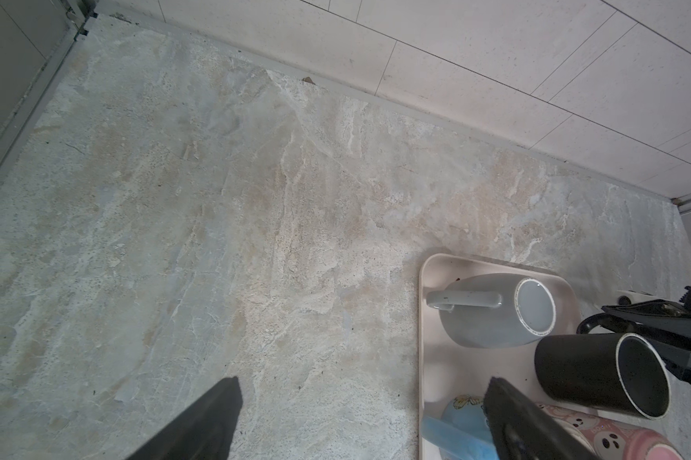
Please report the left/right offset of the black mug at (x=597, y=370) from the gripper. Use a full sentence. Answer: To line the gripper up with the black mug at (x=597, y=370), it needs to move 26 cm right.
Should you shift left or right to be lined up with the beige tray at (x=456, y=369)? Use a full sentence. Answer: The beige tray at (x=456, y=369) is positioned to the gripper's right.
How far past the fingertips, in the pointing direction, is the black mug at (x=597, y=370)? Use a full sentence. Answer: To be level with the black mug at (x=597, y=370), the gripper must still advance 13 cm.
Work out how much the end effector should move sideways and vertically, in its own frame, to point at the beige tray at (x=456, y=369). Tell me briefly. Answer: You'd move 12 cm right and 19 cm down.
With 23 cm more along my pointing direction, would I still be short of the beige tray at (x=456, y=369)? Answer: no
